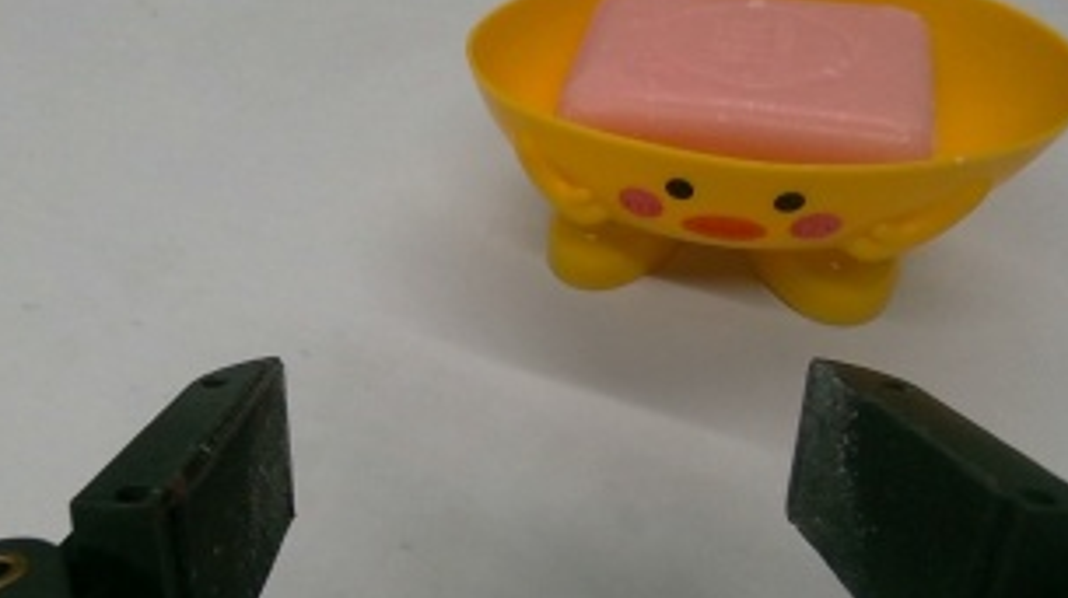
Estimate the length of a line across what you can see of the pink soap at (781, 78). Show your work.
Actual size ≈ 7.3 cm
Endpoints: (575, 62), (931, 91)
Size in the image = √((931 − 575)² + (91 − 62)²) = 357 px
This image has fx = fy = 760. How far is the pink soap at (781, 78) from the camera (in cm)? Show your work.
Distance from the camera = focal length × actual size / size in the image = 760 × 7.3 / 357 = 15.5 cm
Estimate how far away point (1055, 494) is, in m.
0.069
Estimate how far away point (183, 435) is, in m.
0.080
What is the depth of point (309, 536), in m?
0.172
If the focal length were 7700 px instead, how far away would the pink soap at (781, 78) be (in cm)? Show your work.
Distance from the camera = focal length × actual size / size in the image = 7700 × 7.3 / 357 = 157.5 cm
